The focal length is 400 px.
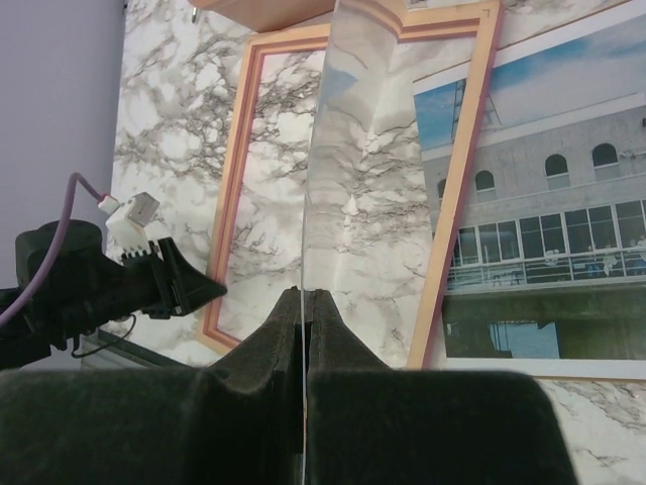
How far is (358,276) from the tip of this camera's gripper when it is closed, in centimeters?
30.6

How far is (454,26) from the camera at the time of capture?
388 millimetres

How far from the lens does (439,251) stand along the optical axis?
379 millimetres

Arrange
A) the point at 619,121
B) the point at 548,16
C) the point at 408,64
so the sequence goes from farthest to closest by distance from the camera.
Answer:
the point at 408,64, the point at 548,16, the point at 619,121

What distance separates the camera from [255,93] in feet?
1.814

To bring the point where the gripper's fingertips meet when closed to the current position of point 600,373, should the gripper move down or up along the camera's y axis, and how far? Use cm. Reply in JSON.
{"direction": "down", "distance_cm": 8.4}

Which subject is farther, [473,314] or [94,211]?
[94,211]

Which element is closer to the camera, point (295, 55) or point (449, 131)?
point (449, 131)

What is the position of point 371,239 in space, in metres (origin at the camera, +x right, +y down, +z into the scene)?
(0.052, -0.005, 0.443)

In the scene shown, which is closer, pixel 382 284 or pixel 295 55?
pixel 382 284

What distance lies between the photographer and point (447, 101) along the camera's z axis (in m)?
0.398

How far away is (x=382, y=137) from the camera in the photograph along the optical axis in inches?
17.38

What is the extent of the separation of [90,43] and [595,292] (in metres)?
0.930

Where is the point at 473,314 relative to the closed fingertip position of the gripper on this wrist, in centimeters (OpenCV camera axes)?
(14.7, 4.7, 22.6)

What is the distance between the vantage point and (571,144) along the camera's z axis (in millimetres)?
335

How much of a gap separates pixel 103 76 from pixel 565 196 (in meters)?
0.855

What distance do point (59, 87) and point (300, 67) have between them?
1.712 ft

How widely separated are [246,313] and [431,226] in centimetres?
28.5

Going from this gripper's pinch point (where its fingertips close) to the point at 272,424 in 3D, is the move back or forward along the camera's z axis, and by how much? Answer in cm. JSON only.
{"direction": "back", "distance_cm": 9.7}

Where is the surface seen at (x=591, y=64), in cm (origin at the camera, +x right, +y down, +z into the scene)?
(22.4, -15.2, 33.0)

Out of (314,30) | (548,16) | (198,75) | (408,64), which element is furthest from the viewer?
(198,75)

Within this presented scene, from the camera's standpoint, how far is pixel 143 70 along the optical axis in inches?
28.44

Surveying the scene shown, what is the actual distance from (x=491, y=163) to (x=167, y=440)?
1.283 feet

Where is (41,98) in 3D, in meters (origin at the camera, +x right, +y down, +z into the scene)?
(-0.517, -0.266, 0.713)

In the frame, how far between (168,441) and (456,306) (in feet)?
1.257

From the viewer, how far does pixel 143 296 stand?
0.468 m

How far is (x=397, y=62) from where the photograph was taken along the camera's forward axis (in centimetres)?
43.3
